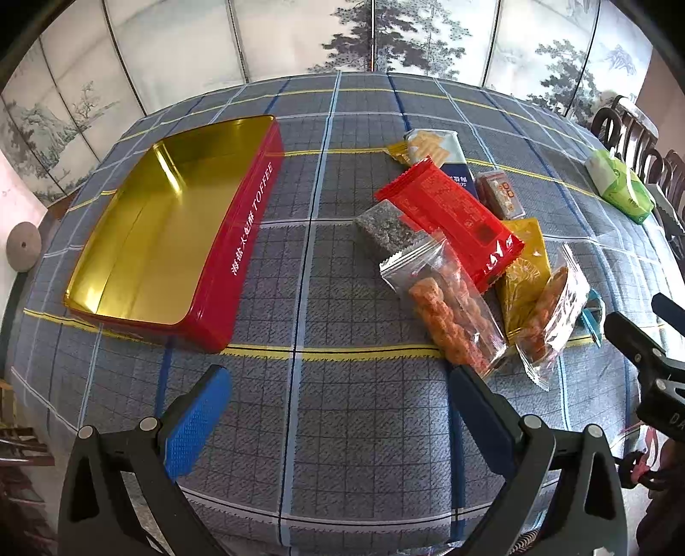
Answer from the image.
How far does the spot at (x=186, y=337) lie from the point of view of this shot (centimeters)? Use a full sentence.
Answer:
From the viewpoint of this photo, the spot at (x=186, y=337) is 13.5 cm away.
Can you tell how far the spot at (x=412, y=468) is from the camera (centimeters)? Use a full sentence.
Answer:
The spot at (x=412, y=468) lies at roughly 12.5 cm from the camera.
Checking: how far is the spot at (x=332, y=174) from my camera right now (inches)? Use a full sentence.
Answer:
In camera coordinates, the spot at (x=332, y=174) has a depth of 9.6 in.
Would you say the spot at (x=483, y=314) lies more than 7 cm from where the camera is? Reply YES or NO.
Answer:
YES
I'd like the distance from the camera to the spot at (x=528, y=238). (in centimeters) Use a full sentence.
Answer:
From where the picture was taken, the spot at (x=528, y=238) is about 17.4 cm away.
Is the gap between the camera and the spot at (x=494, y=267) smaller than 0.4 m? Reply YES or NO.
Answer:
YES
